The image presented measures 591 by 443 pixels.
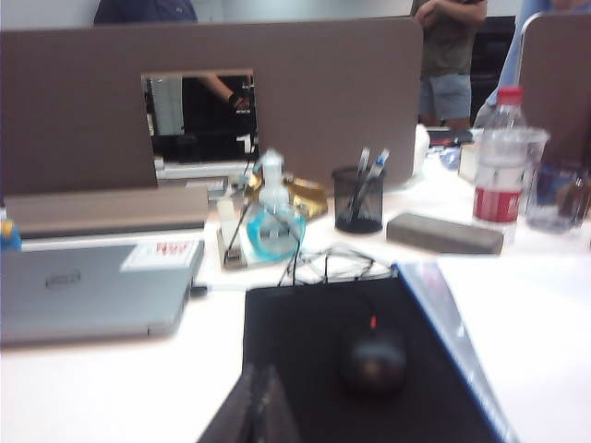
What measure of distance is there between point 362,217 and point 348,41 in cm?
32.9

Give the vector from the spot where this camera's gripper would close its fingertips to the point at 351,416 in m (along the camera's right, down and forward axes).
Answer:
(0.050, 0.123, 0.248)

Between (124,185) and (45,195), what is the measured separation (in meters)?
0.150

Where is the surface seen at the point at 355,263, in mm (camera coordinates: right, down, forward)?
(80, 63, 609)

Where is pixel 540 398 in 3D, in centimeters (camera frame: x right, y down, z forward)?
(19.8, 14.7, 34.8)

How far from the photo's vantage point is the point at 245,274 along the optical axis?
588 millimetres

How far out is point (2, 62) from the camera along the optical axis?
73.0 centimetres

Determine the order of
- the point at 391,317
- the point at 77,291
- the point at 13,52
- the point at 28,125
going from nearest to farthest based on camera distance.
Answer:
1. the point at 391,317
2. the point at 77,291
3. the point at 13,52
4. the point at 28,125

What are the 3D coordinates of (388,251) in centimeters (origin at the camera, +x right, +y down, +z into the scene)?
(13.5, 4.8, 64.6)

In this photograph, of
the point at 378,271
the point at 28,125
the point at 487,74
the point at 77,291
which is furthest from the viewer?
the point at 487,74

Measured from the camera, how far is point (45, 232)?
764 mm

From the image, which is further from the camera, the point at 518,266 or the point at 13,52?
the point at 13,52

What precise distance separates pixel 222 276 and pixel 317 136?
0.382m

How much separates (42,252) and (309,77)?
536mm

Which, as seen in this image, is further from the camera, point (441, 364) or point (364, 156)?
point (364, 156)

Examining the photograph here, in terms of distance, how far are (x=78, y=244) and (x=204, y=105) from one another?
12.97 inches

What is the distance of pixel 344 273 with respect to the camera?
58.0cm

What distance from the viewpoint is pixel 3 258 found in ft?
1.983

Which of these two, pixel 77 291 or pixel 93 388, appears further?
pixel 77 291

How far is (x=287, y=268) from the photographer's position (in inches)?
23.63

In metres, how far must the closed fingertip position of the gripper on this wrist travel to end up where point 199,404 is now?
0.306

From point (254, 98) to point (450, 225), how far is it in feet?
1.390

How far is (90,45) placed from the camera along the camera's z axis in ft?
2.404

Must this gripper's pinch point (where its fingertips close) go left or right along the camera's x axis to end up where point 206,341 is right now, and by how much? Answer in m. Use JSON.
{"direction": "left", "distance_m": 0.092}

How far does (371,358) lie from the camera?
36.8 centimetres

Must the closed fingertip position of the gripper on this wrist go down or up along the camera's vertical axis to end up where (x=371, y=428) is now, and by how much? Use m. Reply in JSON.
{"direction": "down", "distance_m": 0.127}

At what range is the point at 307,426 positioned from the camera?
0.335 meters
